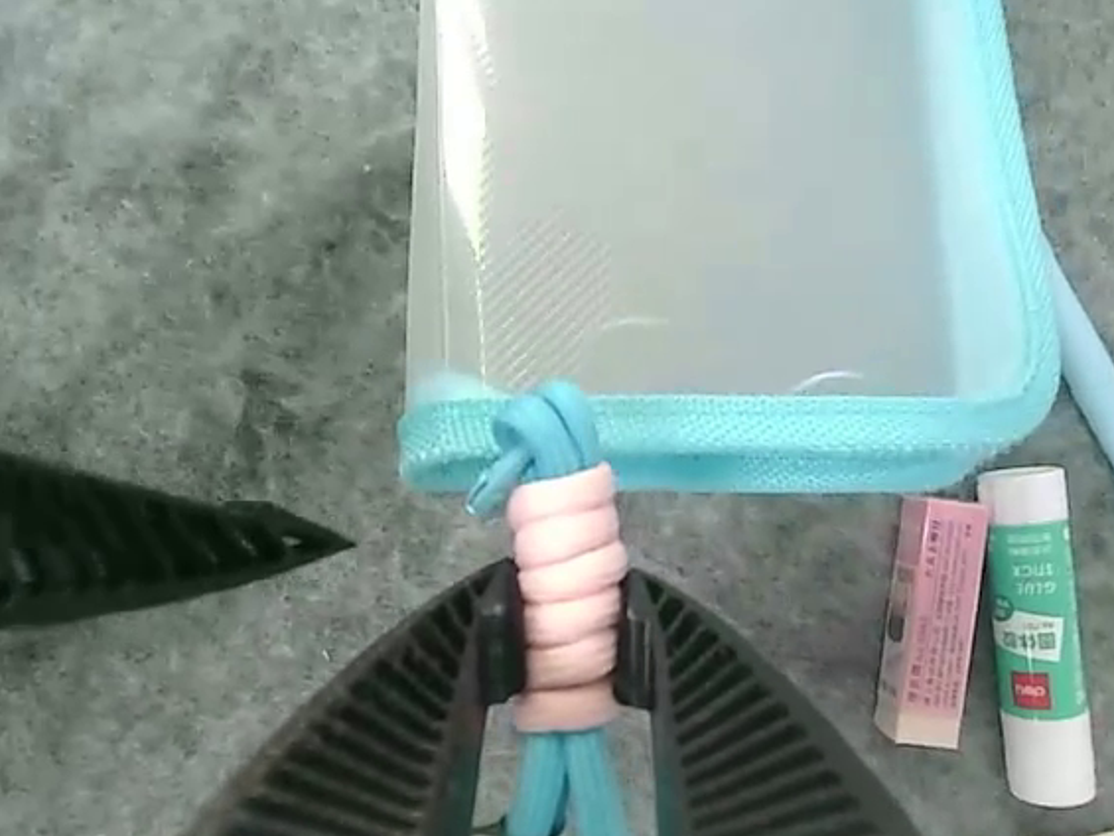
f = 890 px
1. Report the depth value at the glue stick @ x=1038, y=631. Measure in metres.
0.213 m, roughly.
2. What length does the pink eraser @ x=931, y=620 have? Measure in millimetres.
I make the pink eraser @ x=931, y=620 about 58 mm.
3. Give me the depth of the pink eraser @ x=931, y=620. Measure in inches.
Roughly 8.3 in.
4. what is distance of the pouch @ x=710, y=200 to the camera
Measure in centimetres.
Around 21.7 cm.
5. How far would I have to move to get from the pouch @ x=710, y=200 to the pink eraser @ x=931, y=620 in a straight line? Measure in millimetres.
I'd say 114 mm.
